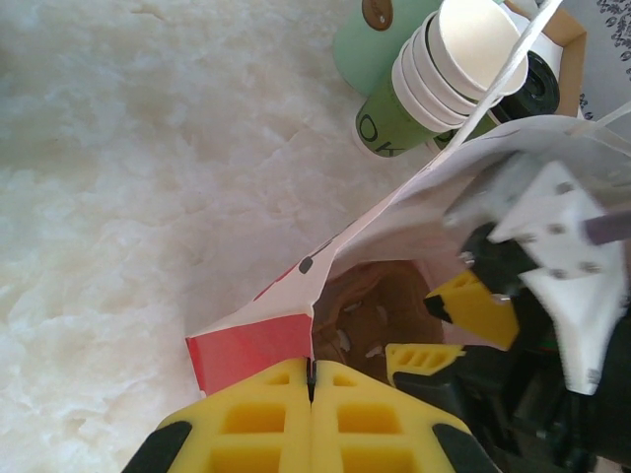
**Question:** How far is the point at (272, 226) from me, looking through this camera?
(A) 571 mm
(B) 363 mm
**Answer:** B

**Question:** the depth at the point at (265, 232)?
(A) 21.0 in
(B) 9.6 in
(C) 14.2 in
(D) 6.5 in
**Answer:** C

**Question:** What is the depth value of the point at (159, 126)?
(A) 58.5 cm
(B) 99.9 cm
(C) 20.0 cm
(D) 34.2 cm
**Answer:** D

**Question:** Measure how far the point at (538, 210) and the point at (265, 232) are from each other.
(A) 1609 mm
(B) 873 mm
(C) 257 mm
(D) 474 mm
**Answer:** C

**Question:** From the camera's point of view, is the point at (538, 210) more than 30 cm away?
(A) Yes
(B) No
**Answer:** B

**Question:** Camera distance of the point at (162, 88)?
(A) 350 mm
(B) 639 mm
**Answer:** A

